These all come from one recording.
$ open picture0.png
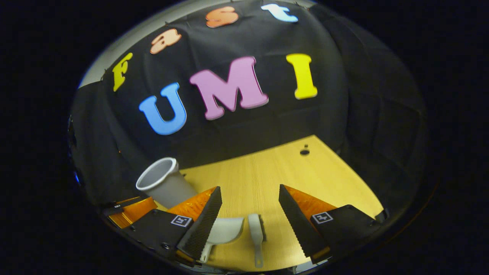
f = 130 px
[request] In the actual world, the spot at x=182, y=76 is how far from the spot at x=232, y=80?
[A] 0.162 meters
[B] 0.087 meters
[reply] A
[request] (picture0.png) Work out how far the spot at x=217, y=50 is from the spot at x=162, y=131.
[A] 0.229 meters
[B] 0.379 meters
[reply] B
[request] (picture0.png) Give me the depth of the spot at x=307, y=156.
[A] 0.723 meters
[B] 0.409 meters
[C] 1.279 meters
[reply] B
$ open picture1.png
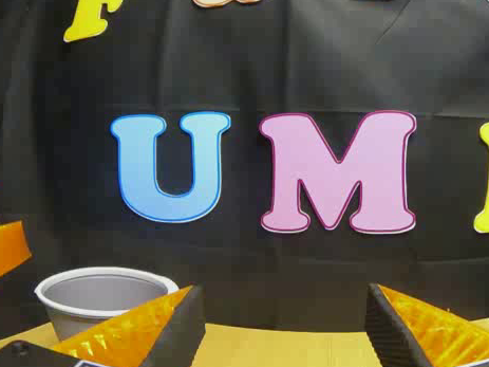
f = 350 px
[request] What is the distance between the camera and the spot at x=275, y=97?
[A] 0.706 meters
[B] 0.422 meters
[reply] A
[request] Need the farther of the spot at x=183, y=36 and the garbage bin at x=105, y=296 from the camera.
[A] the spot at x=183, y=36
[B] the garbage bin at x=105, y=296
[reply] A
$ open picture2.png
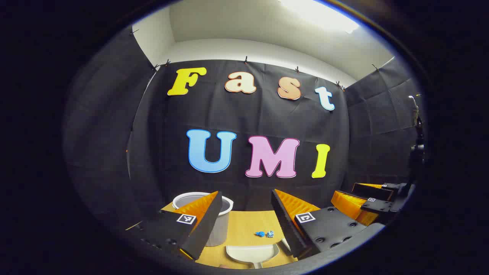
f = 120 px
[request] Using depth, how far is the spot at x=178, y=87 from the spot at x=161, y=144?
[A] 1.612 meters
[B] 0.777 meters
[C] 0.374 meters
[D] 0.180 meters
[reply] C
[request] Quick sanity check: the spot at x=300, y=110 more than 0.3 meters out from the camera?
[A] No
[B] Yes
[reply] B
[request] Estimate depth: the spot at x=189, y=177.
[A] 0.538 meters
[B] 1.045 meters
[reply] A
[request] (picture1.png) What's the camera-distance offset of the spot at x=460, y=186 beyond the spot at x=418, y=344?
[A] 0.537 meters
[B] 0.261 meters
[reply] A
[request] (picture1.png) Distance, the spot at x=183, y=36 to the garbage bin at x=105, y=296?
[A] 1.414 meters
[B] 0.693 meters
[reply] B
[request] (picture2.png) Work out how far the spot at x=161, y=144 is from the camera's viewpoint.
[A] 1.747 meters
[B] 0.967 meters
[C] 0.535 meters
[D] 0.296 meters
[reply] C
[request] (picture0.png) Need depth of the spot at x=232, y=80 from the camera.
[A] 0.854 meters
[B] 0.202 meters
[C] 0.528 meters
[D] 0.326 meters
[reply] D
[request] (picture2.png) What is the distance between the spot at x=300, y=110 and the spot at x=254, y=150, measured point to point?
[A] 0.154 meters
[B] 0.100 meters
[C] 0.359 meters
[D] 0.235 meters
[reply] C
